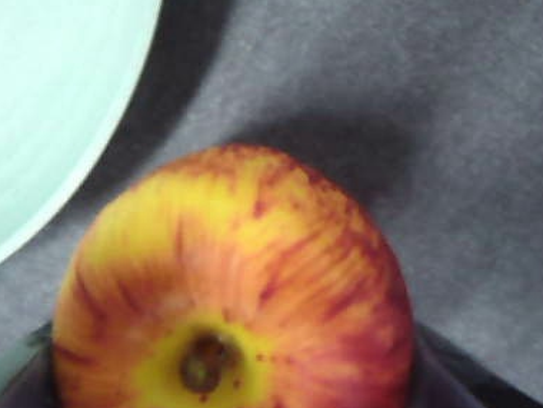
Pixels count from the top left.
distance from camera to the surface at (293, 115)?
Its depth is about 16.0 centimeters.

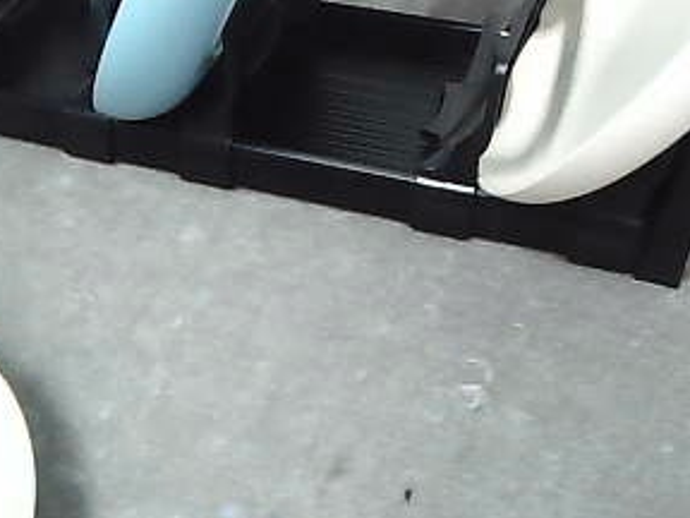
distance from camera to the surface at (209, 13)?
Its depth is about 36.1 centimeters.

